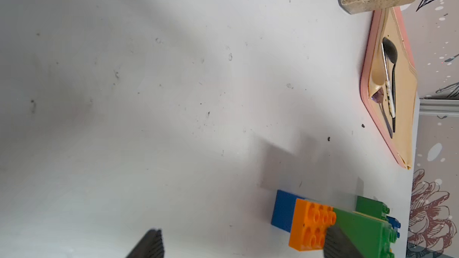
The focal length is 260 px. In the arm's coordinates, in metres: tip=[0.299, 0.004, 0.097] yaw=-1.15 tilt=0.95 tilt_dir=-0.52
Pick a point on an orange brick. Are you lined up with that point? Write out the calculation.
Orange brick: pixel (314, 216)
Where the gripper would land, going straight down: (133, 188)
Gap right in the image ≈ 0.107 m
Gap up in the image ≈ -0.032 m
Image right, in the arm's axes = (cos(yaw), sin(yaw)) = (cos(-1.15), sin(-1.15)) = (0.408, -0.913)
Image up, in the arm's axes = (-sin(yaw), cos(yaw)) = (0.913, 0.408)
Move = gap right × image right + gap up × image up = 0.107 × (0.408, -0.913) + (-0.032) × (0.913, 0.408) = (0.014, -0.111) m
New position = tip + move = (0.299, 0.004) + (0.014, -0.111) = (0.313, -0.107) m
Distance to move = √(0.014² + (-0.111)²) = 0.112 m
Lined up (within 0.02 m)? 0.112 ≥ 0.02, so no
